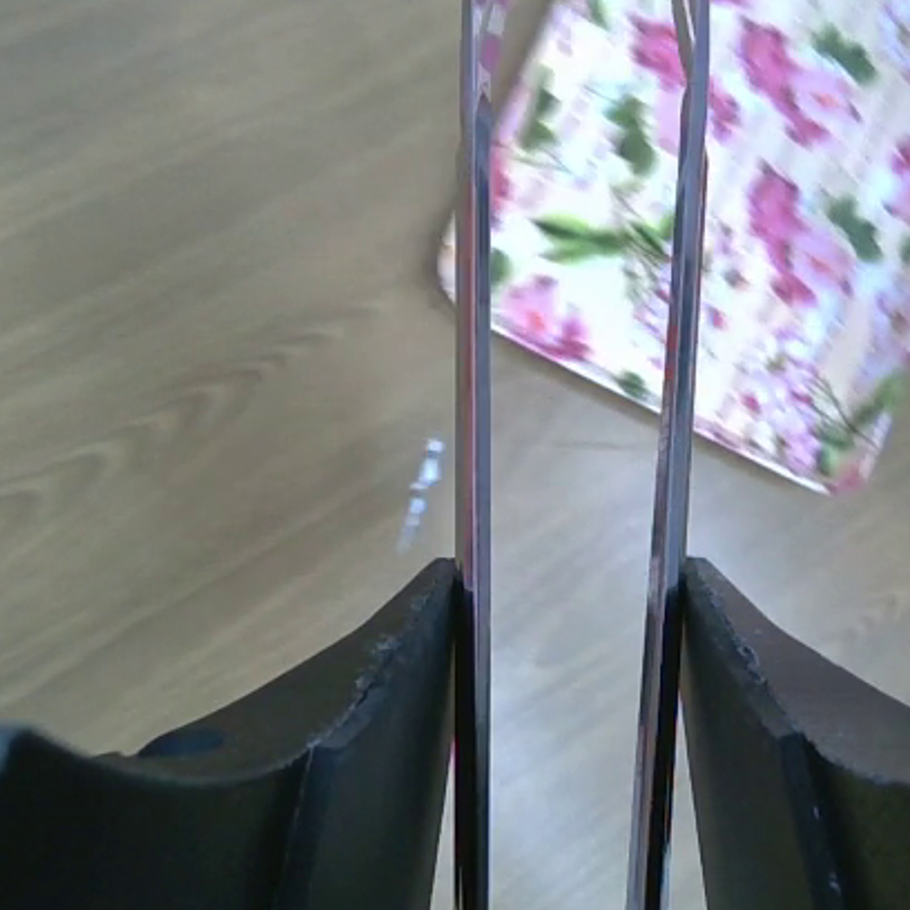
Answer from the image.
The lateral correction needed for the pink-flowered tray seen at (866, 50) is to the right.
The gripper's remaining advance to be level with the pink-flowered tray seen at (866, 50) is 35 centimeters.
